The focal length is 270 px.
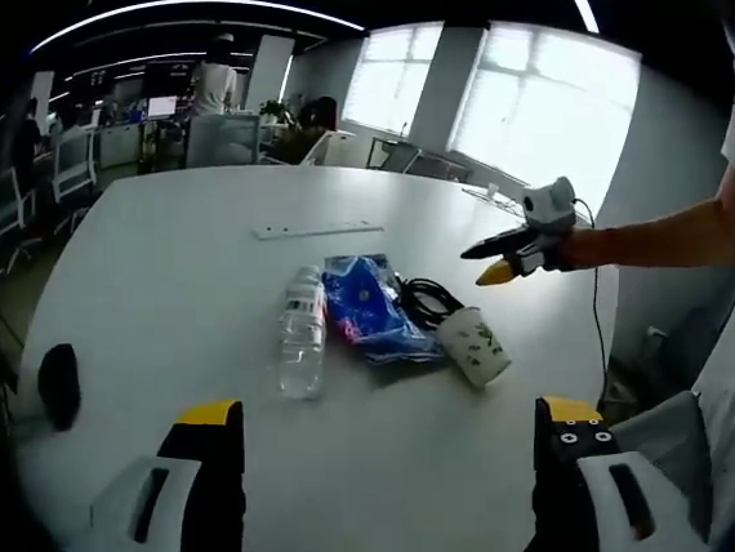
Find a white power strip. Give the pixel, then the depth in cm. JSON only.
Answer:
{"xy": [320, 230], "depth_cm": 55.2}

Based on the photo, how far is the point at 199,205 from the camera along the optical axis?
0.535m

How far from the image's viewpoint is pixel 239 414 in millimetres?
93

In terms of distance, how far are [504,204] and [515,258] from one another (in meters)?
1.449

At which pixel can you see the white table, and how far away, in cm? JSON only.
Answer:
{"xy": [163, 272], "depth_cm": 32.7}

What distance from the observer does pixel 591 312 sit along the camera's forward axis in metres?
0.547

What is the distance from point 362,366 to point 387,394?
0.042 metres

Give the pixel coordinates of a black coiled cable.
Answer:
(423, 299)

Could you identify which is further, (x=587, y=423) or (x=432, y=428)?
(x=432, y=428)

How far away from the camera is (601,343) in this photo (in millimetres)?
431

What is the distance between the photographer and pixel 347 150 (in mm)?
3438

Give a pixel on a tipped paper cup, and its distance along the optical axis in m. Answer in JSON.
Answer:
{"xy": [475, 346], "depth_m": 0.282}

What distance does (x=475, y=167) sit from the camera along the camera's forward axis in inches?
99.01

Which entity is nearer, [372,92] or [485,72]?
[485,72]

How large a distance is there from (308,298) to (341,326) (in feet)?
0.151

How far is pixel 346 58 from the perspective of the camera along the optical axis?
3.910m

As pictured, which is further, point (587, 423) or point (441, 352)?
point (441, 352)

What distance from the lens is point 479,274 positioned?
55.8cm

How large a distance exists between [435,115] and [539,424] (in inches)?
133.57

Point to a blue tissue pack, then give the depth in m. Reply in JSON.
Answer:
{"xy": [368, 307], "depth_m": 0.327}

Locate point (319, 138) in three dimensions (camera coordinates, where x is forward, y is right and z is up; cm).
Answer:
(183.1, -37.6, 102.4)

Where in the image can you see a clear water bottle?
(303, 330)

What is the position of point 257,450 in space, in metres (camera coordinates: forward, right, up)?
(0.180, -0.096, -0.144)
